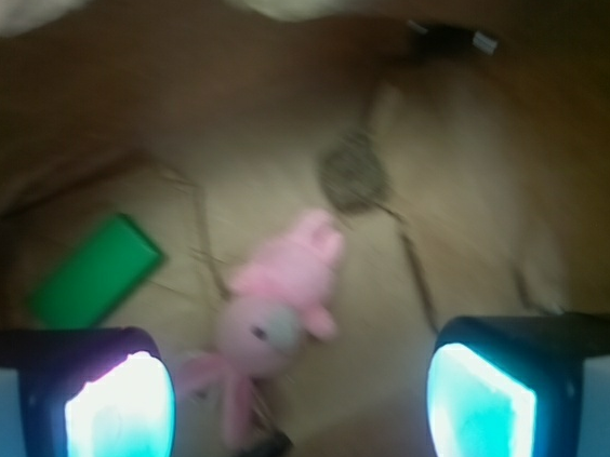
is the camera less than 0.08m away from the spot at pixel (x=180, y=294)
No

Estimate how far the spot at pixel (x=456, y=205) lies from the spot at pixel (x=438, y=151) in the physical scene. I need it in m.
0.033

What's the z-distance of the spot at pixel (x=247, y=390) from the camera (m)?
0.156

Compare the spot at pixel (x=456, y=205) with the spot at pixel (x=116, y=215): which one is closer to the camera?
spot at pixel (x=116, y=215)

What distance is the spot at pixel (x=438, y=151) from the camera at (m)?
0.206

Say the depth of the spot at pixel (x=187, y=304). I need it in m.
0.182

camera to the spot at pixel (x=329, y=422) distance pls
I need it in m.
0.187

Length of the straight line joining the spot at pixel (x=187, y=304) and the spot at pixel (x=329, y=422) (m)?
0.098

